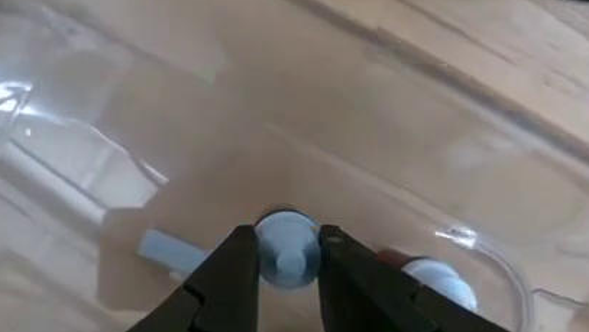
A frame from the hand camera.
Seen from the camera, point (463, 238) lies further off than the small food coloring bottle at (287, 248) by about 63 mm.
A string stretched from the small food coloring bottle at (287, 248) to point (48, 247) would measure 96 mm.
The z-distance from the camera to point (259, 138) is 162 mm.
